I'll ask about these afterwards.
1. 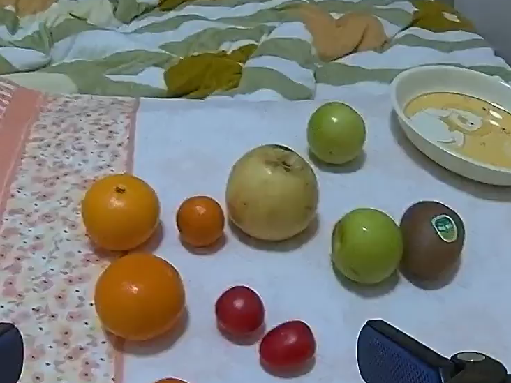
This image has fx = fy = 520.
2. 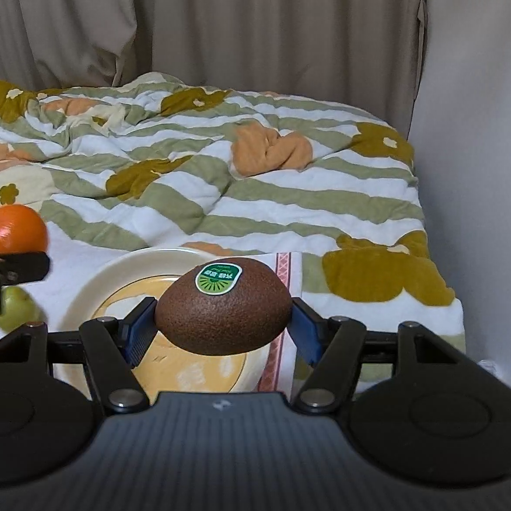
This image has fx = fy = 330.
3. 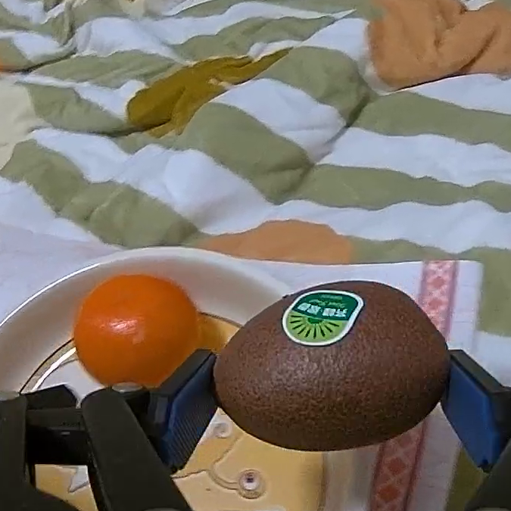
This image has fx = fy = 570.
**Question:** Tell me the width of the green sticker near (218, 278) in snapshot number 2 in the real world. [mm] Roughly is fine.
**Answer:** 17 mm

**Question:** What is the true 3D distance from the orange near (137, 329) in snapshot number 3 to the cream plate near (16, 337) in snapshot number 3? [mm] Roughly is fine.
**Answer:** 82 mm

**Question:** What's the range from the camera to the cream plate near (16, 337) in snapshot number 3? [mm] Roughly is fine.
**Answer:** 249 mm

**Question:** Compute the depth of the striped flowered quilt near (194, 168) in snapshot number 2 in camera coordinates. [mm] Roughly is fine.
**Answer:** 756 mm

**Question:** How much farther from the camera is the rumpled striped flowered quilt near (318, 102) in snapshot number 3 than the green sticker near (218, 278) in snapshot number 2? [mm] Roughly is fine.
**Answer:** 515 mm

